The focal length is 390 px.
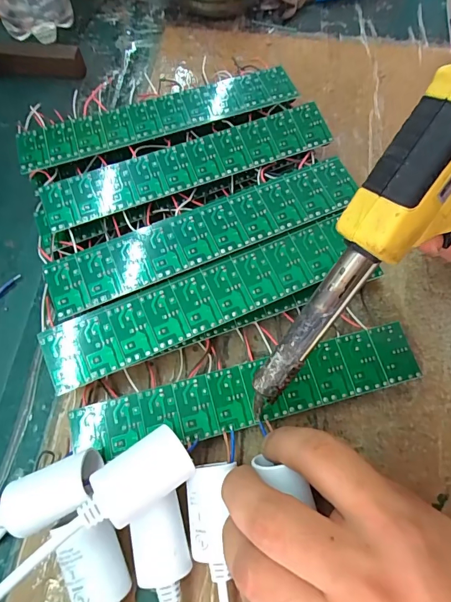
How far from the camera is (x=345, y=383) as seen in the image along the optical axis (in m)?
0.231

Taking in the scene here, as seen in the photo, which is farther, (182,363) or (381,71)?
(381,71)

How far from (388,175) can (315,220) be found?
0.088 m

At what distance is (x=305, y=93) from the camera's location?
33.5cm

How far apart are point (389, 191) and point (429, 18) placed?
0.326 m

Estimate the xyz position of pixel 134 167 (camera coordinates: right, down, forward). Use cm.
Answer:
(-6.2, -9.2, 27.0)

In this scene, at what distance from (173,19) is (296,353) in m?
0.354

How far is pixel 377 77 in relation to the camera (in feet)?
1.119

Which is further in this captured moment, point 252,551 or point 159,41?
point 159,41

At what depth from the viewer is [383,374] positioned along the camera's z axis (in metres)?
0.232

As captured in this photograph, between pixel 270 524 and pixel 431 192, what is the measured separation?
0.146 metres

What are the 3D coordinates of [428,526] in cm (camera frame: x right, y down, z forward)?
(8.0, 8.9, 15.5)

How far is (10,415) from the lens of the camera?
0.799ft

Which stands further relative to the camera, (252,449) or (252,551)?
(252,449)

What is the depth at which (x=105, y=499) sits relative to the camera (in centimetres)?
18.1

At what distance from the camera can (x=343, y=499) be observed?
0.159m

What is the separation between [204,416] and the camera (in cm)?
22.7

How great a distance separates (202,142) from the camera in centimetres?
27.7

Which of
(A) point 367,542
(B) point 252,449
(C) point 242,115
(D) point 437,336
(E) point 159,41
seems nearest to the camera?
(A) point 367,542

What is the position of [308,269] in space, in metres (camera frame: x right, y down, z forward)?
(0.051, -0.020, 0.245)

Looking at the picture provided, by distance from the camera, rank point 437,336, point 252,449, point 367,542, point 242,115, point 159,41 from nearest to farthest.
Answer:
point 367,542, point 252,449, point 437,336, point 242,115, point 159,41

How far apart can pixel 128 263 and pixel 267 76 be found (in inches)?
7.17

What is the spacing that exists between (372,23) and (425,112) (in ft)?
0.936
